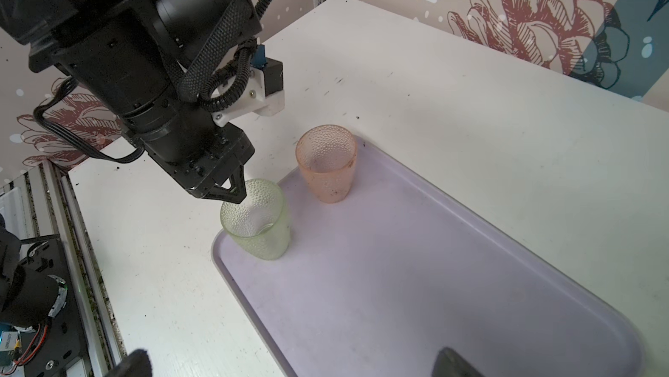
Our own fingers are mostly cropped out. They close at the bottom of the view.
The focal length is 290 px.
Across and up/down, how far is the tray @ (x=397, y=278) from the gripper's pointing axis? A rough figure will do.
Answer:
Right 122mm, down 135mm
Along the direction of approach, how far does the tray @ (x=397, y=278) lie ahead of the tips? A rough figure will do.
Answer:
190mm
